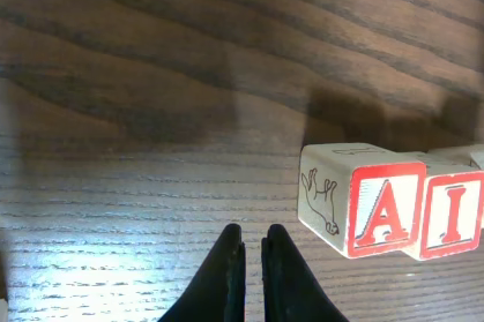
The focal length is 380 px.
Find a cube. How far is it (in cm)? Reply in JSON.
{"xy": [454, 187], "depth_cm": 12.6}
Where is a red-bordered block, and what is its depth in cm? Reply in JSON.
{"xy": [385, 196], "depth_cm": 11.5}
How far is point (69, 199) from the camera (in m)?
0.108
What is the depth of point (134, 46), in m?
0.109
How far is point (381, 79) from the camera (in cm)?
14.5
